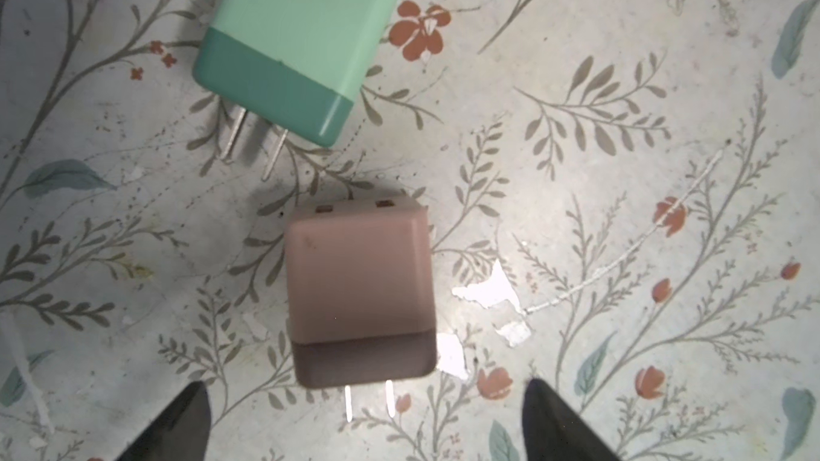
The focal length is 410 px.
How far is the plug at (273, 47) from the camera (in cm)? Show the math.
True size ≈ 4.0 cm
Edges: (213, 17), (359, 89)
Size in pixels = √((359 − 213)² + (89 − 17)²) = 163 px
Distance from the camera = focal length × true size ÷ size in pixels = 410 × 4.0 ÷ 163 = 10.1 cm
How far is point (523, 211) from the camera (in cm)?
13.7
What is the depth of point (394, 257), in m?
0.111
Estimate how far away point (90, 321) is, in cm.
13.4
